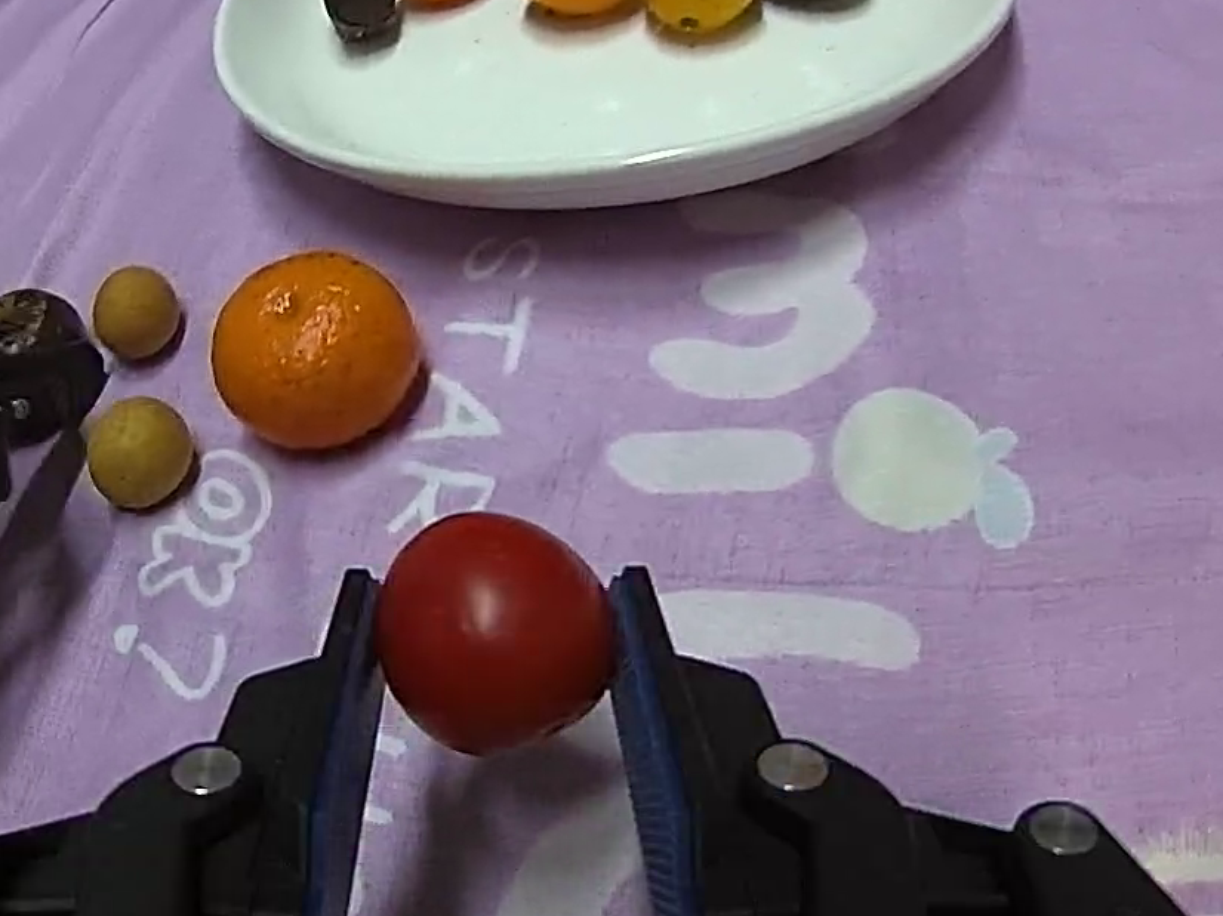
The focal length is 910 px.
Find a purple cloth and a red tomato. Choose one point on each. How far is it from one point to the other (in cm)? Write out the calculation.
Purple cloth: at (1182, 364), depth ~ 15.8 cm
Red tomato: at (498, 653), depth ~ 9.9 cm
Gap across the image ~ 15.2 cm
Depth gap = 15.8 - 9.9 = 5.9 cm
Distance = sqrt(gap across the image**2 + depth gap**2) = sqrt(15.2**2 + 5.9**2) = 16.3 cm
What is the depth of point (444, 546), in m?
0.11
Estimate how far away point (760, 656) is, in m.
0.15
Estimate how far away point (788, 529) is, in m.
0.16
